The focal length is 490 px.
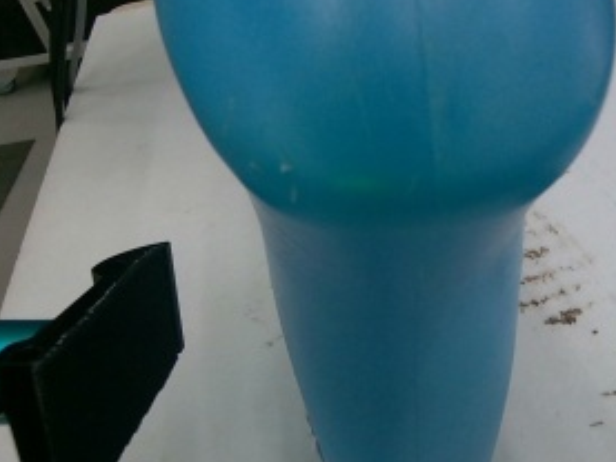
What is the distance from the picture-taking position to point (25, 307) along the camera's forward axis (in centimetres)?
23.6

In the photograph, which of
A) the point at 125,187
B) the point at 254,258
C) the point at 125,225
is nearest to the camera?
the point at 254,258

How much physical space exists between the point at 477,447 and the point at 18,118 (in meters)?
2.186

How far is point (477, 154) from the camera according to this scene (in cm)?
3.9

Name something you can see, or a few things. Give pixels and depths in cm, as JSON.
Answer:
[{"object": "bottle", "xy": [390, 187], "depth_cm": 4.1}]

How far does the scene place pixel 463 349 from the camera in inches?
2.76

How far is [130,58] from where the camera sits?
1.416ft

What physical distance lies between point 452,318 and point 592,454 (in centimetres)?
13.0

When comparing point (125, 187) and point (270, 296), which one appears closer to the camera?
point (270, 296)

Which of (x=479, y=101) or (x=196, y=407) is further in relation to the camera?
(x=196, y=407)

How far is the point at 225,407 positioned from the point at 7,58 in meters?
2.217

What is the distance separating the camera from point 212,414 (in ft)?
0.602

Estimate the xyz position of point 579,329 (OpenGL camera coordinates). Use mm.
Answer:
(108, -39, -183)

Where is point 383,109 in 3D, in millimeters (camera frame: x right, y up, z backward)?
(6, 10, -39)

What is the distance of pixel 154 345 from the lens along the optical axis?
0.290 ft

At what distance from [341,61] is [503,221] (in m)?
0.023

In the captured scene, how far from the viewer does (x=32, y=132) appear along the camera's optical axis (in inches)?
71.72

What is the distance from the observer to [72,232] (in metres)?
0.272
